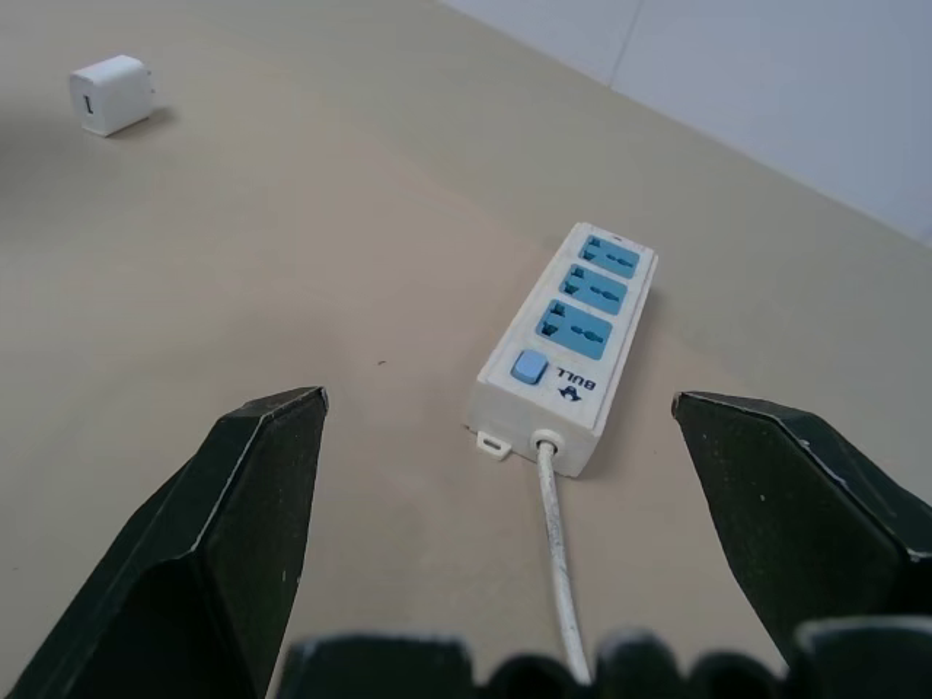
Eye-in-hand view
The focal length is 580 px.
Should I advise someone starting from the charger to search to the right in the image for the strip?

Yes.

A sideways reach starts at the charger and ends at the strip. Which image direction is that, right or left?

Right.

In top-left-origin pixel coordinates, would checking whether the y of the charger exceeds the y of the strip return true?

No.

